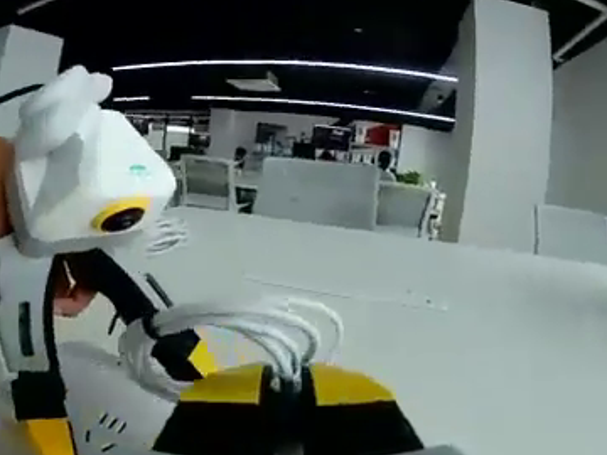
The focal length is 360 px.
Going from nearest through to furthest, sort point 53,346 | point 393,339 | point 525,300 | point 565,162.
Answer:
point 53,346, point 393,339, point 525,300, point 565,162

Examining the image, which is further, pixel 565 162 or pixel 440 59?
pixel 440 59

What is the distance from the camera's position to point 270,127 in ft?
16.887

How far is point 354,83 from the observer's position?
16.270 ft

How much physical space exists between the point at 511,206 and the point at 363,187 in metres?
1.820

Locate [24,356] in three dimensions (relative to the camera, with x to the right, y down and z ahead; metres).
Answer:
(-0.121, 0.059, 0.113)

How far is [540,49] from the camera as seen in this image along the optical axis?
7.032 ft

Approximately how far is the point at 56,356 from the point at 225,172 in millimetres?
2519

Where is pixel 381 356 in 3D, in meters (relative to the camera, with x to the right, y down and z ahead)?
(0.075, 0.122, 0.316)

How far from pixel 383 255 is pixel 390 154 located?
15.497ft

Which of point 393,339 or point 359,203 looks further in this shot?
point 359,203

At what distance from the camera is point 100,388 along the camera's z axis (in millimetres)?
162

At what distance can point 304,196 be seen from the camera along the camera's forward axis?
1.332 metres

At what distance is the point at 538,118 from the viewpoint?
2.265 meters

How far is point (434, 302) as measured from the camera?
1.562 ft

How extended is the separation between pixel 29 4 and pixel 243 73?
3.272 m

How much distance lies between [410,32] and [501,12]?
1426 millimetres

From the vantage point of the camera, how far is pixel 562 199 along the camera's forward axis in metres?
2.742

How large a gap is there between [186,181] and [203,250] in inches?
87.08

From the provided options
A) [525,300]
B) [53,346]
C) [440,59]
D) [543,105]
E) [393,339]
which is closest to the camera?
[53,346]

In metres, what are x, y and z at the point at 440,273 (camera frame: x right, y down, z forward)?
(0.261, 0.089, 0.635)

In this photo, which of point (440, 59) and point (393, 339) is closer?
point (393, 339)

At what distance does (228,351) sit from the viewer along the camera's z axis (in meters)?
0.295
